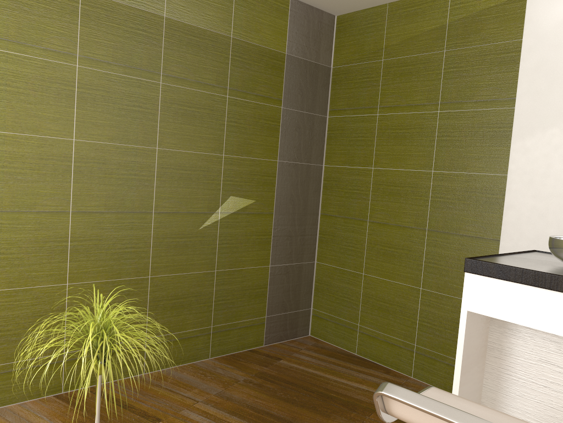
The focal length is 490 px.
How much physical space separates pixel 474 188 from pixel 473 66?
802 millimetres

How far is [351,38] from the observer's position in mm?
3980

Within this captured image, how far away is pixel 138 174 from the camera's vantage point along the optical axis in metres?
3.07

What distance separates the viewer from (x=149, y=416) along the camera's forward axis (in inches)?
107

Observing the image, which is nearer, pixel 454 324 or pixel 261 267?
pixel 454 324

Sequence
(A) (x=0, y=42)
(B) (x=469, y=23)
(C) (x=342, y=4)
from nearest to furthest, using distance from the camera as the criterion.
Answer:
1. (A) (x=0, y=42)
2. (B) (x=469, y=23)
3. (C) (x=342, y=4)

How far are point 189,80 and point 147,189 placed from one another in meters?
0.78

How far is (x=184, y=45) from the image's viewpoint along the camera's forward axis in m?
3.19

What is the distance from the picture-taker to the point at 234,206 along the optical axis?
3.60 metres

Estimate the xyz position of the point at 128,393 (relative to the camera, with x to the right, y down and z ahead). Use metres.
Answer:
(-0.93, 1.10, 2.96)

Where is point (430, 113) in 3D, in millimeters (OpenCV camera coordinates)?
(1053, -689, 3441)

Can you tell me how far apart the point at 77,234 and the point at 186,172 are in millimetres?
811

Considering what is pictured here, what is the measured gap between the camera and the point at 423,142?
3.49 meters

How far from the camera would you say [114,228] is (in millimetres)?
3002

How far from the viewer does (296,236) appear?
13.3 feet

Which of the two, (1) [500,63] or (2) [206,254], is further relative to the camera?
(2) [206,254]

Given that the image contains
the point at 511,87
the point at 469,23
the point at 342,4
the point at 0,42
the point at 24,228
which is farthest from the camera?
the point at 342,4

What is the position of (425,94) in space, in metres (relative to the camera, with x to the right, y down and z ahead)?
(1.02, -0.83, 3.47)

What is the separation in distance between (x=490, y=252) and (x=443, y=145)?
31.2 inches

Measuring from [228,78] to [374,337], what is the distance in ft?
7.33

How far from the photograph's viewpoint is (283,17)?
12.2 ft

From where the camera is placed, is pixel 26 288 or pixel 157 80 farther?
pixel 157 80

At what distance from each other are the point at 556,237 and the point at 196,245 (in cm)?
225
